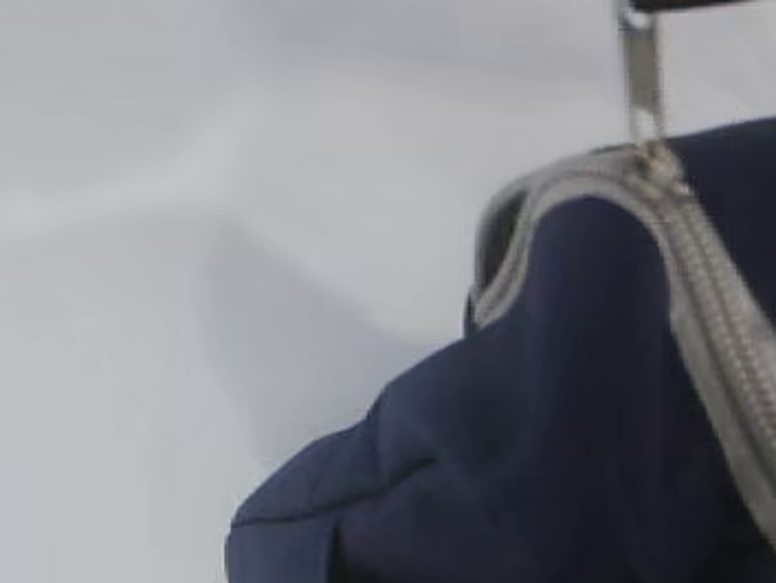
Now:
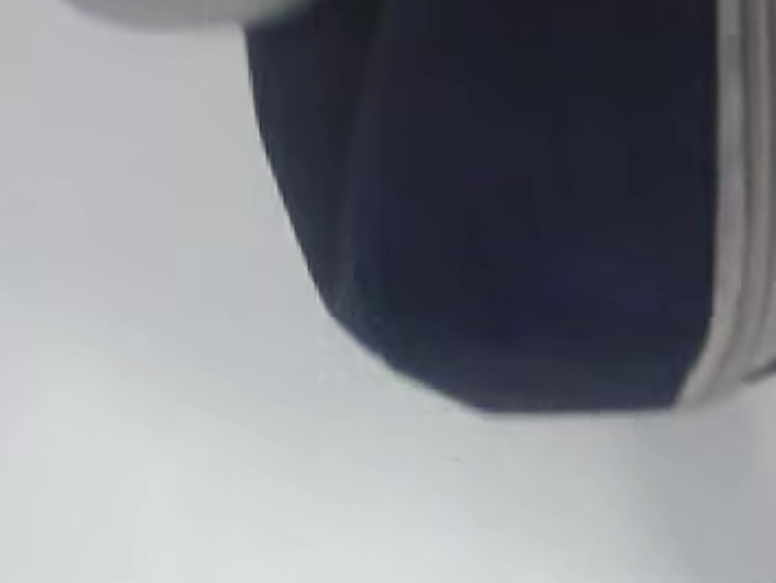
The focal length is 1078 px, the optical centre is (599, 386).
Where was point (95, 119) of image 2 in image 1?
out of view
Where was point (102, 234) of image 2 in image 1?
out of view
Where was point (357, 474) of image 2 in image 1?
out of view
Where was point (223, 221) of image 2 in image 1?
out of view
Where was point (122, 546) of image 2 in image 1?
out of view
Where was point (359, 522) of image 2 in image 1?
out of view
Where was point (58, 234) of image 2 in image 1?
out of view
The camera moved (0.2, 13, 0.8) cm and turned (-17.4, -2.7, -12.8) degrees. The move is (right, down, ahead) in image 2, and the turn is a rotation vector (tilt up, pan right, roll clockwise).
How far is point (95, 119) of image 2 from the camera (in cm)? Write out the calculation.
In image 1: out of view, so can't triangulate
Depth ≈ 36.2 cm
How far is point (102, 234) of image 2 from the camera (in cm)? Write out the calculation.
In image 1: out of view, so can't triangulate
Depth ≈ 36.3 cm
